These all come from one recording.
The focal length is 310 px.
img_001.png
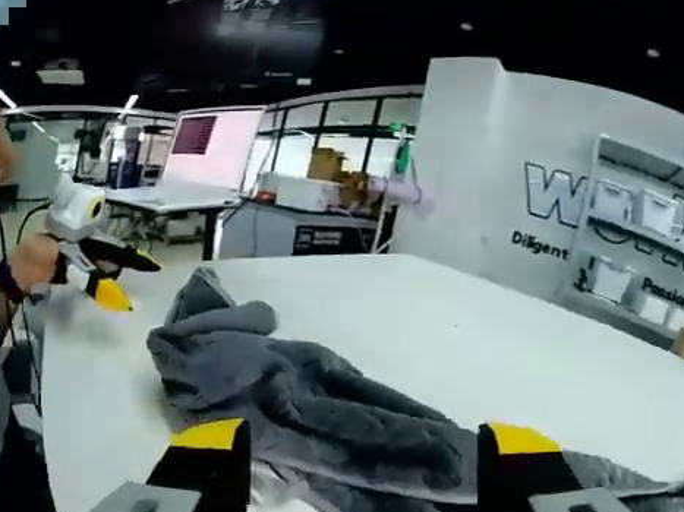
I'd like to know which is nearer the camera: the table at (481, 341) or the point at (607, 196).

the table at (481, 341)

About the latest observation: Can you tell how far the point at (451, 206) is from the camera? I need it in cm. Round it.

approx. 258 centimeters

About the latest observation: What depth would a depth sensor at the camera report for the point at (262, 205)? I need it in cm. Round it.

approx. 244 centimeters

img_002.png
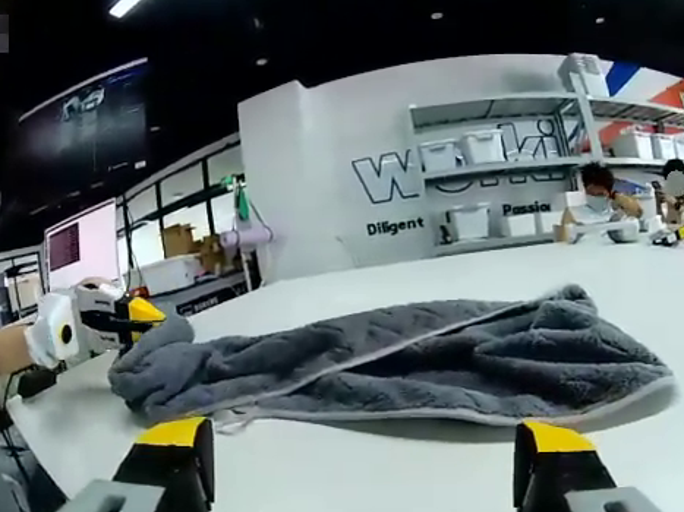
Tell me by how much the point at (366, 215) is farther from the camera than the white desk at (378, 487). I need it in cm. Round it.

approx. 276 centimeters

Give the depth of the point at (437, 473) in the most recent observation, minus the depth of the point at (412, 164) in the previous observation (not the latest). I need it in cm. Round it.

-240 centimeters

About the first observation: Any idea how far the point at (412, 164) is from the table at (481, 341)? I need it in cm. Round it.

approx. 229 centimeters

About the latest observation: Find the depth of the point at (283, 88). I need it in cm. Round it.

approx. 276 centimeters

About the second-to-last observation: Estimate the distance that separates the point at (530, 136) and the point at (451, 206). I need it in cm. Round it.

approx. 101 centimeters

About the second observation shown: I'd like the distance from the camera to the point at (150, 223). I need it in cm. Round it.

approx. 423 centimeters

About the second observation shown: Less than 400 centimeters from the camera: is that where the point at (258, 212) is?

yes

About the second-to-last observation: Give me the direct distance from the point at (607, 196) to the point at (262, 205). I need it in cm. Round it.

approx. 257 centimeters

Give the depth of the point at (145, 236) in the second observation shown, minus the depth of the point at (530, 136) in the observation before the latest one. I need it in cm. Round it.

206 centimeters

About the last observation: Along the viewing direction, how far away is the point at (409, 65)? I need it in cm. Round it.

approx. 262 centimeters

